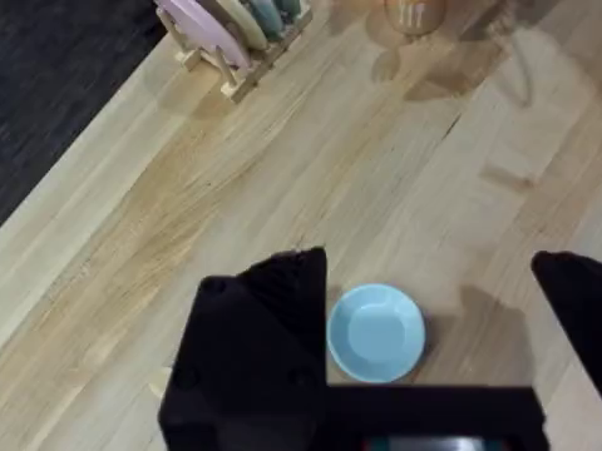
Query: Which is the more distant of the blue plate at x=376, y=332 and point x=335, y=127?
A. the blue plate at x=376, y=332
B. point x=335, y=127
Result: B. point x=335, y=127
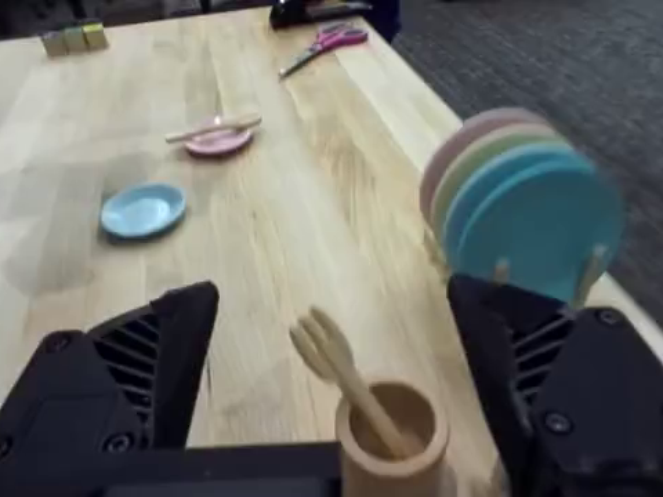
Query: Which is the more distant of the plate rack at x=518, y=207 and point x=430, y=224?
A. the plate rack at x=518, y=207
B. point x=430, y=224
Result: B. point x=430, y=224
